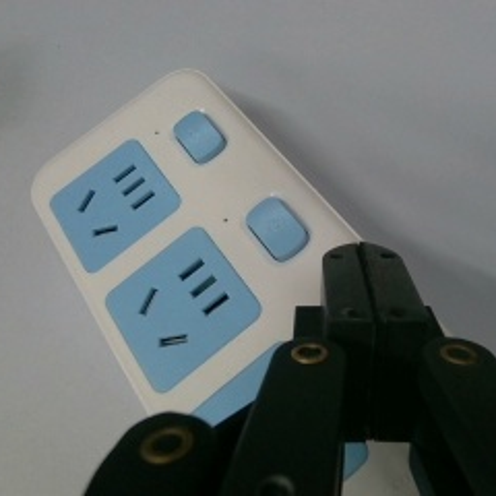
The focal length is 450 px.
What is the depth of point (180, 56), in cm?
19.3
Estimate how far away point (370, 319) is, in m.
0.074
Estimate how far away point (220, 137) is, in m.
0.135
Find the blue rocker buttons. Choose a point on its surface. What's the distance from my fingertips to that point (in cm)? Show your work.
Where the fingertips would meet: at (346, 274), depth ≈ 11.2 cm
Blue rocker buttons: at (273, 228), depth ≈ 12.1 cm
Ahead = object depth - fingertip depth = 12.1 - 11.2 = 0.9 cm
Right of the fingertips ≈ -1.9 cm
Down from the fingertips ≈ -1.2 cm
Straight-line distance = √(ahead² + right² + down²) = √(0.9² + (-1.9)² + (-1.2)²) = 2.4 cm
